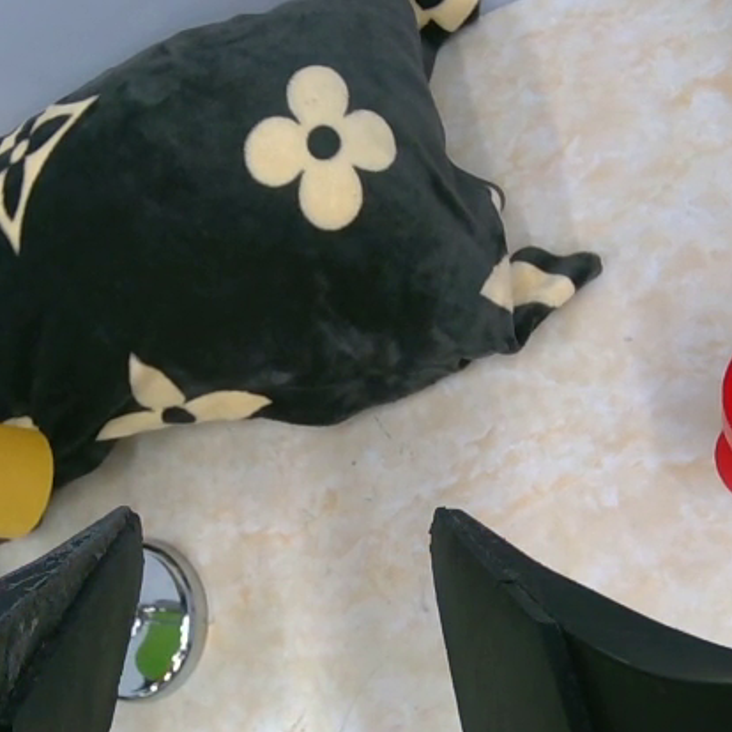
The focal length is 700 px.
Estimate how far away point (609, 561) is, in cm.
48.9
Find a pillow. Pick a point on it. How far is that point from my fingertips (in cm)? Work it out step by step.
Where the fingertips would meet: pixel (289, 520), depth ≈ 14.9 cm
Pillow: pixel (239, 230), depth ≈ 47.0 cm
Ahead = object depth - fingertip depth = 47.0 - 14.9 = 32.1 cm
Right of the fingertips ≈ -4.2 cm
Down from the fingertips ≈ -15.3 cm
Total distance = sqrt(ahead^2 + right^2 + down^2) = sqrt(32.1^2 + (-4.2)^2 + (-15.3)^2) = 35.8 cm
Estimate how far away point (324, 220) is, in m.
0.462
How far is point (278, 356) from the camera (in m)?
0.518
